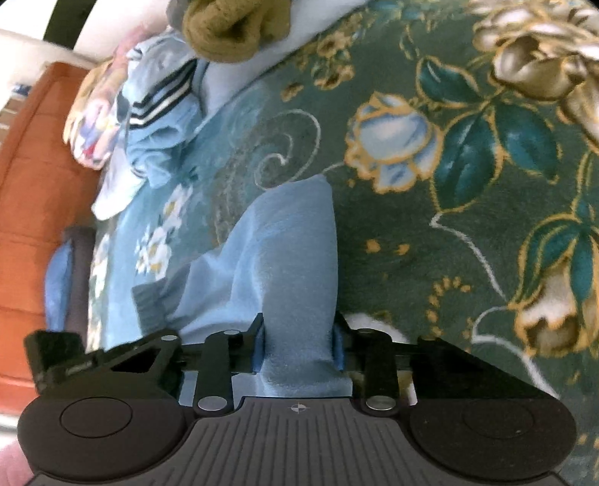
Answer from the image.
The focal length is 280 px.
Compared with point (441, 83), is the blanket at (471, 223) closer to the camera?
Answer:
yes
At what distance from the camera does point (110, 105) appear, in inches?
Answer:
I'd say 30.3 in.
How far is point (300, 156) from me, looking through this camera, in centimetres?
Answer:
That's 23.0 cm.
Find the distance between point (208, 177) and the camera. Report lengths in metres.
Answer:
Close to 0.329 m.
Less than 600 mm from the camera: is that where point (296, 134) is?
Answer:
yes
